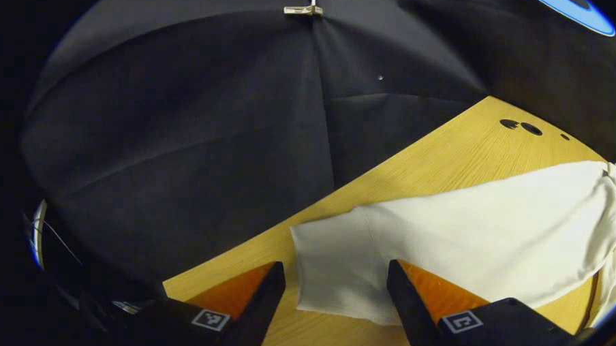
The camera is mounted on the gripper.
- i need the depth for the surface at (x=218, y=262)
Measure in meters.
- Approximately 0.169 m.
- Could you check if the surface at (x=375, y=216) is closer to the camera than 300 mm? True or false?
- true
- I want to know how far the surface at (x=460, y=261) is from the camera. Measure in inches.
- Around 5.3 in.
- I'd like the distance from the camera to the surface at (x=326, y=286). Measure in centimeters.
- The camera is 14.5 cm from the surface at (x=326, y=286).
